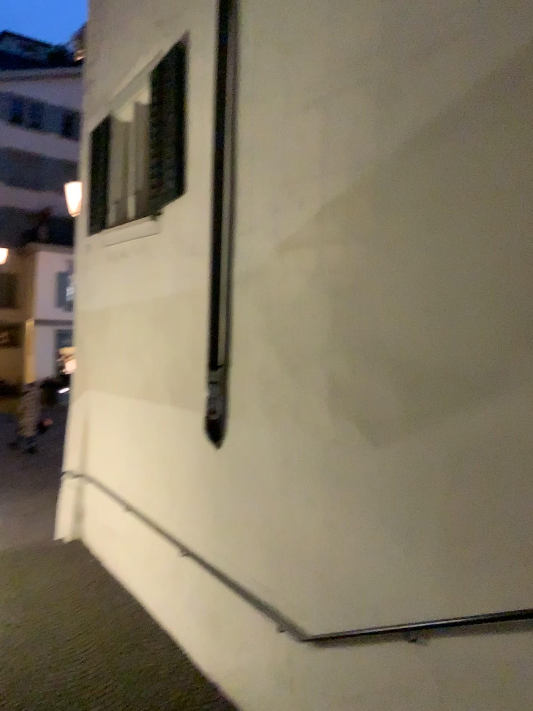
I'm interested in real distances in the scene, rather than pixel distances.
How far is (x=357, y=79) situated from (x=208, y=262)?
206cm

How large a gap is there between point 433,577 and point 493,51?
2.26 m

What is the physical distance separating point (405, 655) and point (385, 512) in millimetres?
650

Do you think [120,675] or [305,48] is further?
[120,675]

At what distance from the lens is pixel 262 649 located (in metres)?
4.06

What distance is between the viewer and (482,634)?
251 centimetres

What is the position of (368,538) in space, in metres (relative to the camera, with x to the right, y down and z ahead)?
(0.53, 0.95, 3.16)

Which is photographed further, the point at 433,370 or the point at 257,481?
the point at 257,481

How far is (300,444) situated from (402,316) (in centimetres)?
115

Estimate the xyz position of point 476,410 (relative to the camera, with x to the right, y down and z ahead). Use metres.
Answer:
(0.88, 0.23, 2.56)

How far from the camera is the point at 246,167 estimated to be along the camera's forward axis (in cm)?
434

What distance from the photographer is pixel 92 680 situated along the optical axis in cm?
449

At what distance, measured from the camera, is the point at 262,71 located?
412cm

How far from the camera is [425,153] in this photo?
2782 mm

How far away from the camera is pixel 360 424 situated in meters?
3.23

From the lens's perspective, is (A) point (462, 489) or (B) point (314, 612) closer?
(A) point (462, 489)

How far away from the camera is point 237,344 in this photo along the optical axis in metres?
4.47

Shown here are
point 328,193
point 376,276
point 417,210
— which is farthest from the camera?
point 328,193

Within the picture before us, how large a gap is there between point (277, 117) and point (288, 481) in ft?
7.72

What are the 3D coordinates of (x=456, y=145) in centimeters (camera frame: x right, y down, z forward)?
(82, -91, 262)

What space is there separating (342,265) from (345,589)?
1.77 metres

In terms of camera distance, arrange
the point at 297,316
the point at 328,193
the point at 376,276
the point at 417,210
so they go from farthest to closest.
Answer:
1. the point at 297,316
2. the point at 328,193
3. the point at 376,276
4. the point at 417,210

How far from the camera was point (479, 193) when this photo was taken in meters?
2.52
